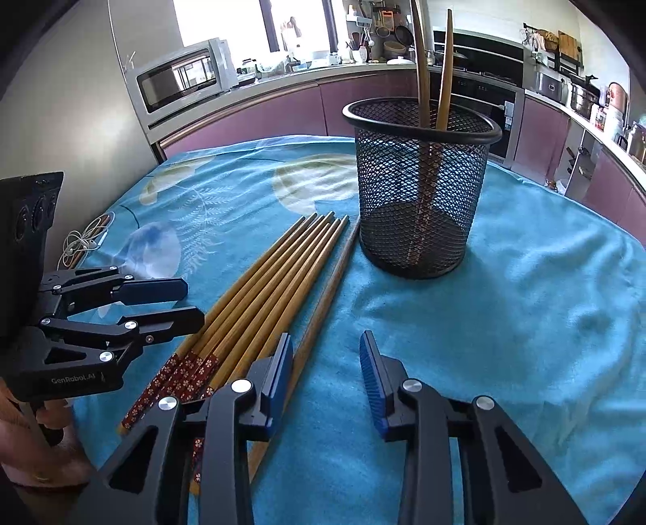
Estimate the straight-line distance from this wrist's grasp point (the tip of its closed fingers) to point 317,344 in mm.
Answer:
10

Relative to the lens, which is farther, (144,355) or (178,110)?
(178,110)

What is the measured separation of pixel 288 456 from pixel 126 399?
0.416 feet

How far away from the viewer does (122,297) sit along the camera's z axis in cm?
13.7

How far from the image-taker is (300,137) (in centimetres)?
32.6

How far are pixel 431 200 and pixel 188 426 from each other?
0.471ft

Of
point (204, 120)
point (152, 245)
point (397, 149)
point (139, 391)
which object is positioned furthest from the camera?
point (204, 120)

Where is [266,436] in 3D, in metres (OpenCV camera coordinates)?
(-0.019, 0.051, 0.067)

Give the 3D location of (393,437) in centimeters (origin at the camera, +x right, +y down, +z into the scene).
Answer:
(2.2, 5.1, 6.6)

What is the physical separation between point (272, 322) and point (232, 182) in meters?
0.223

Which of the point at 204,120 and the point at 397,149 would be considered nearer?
the point at 397,149

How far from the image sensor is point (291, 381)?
12.4 centimetres

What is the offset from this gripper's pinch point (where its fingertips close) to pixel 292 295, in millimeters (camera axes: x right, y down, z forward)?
(-22, -26, 28)

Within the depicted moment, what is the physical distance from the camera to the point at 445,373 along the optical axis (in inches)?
4.48

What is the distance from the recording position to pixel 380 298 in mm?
151

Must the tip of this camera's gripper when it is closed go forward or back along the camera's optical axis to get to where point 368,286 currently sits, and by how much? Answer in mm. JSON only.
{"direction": "forward", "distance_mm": 28}

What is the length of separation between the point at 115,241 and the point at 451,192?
39.8 cm

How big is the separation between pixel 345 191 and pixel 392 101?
0.108m

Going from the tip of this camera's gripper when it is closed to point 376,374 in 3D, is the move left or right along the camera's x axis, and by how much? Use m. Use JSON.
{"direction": "right", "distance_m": 0.019}

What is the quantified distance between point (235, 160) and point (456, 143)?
0.334m

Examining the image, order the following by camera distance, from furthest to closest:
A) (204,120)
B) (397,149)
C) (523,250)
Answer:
1. (204,120)
2. (523,250)
3. (397,149)

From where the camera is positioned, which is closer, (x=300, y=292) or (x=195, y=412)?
(x=195, y=412)

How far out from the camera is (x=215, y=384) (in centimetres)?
12.2

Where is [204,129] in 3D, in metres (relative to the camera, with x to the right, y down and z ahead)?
(-0.374, -0.464, 0.598)

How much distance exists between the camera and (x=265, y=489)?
8.7cm

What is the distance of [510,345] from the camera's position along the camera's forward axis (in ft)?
0.374

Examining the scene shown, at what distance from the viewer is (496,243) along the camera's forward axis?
16.4 cm
